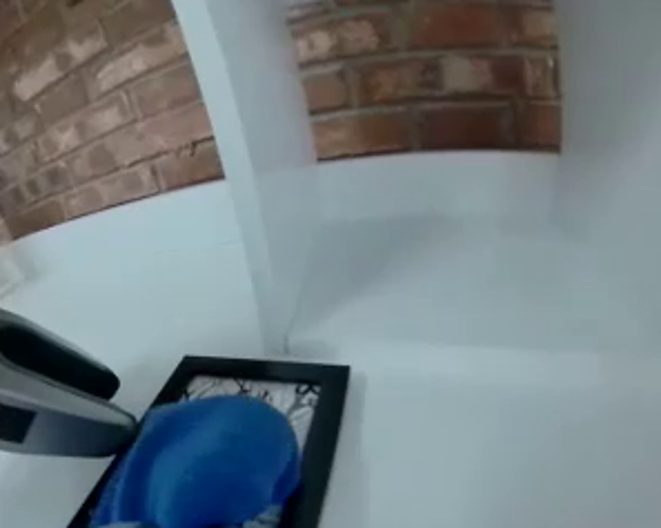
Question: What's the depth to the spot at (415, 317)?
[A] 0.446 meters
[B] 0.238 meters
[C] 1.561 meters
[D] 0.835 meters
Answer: B

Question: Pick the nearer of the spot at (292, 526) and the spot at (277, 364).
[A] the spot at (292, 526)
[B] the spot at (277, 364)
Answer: A

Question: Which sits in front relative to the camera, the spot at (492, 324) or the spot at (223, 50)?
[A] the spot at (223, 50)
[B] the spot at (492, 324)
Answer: A

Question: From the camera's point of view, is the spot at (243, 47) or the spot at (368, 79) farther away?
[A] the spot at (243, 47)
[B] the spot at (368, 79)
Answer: B

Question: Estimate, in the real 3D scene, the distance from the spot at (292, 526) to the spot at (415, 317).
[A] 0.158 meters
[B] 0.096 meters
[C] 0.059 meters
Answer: A

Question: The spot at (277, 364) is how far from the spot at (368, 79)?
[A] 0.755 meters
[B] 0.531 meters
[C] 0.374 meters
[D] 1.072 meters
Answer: C

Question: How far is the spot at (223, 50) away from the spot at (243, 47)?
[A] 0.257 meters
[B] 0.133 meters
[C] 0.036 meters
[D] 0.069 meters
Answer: C

